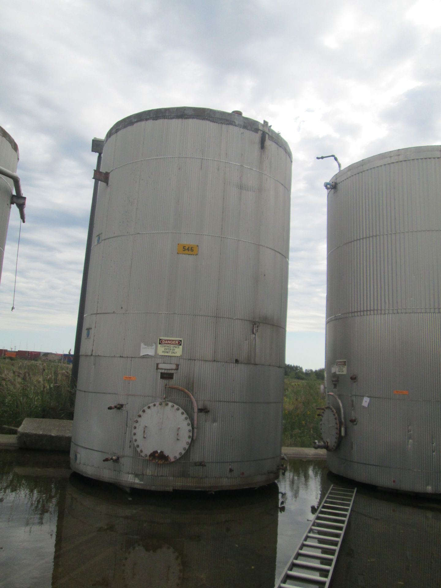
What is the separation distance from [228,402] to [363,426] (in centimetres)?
294

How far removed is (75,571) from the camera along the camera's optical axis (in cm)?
464

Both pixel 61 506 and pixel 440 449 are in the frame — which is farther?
pixel 440 449

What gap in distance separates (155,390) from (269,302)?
2.67m

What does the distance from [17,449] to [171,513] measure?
17.6ft

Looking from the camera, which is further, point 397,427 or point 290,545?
point 397,427

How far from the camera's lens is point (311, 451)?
447 inches

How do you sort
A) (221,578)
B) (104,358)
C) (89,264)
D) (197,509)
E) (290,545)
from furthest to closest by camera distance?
(89,264) > (104,358) > (197,509) > (290,545) > (221,578)

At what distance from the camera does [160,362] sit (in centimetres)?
771

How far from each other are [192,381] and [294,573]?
11.5ft

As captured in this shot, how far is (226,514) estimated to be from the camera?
22.1 feet

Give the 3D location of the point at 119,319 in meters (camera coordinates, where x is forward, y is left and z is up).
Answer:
(8.12, 1.79, -0.45)

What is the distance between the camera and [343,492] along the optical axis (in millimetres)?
8328

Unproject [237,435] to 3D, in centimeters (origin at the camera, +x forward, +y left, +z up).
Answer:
(779, -29, -240)

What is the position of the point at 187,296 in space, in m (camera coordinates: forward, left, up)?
(7.91, 0.56, -0.05)

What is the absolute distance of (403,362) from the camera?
27.9 feet

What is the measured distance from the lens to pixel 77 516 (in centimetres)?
625

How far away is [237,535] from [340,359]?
4.78 meters

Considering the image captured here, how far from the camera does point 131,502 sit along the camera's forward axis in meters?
7.07

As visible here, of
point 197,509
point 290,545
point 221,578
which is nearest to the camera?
point 221,578

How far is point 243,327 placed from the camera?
8.15 meters

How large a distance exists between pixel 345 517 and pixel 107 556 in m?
3.67

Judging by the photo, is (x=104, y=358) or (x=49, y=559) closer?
(x=49, y=559)
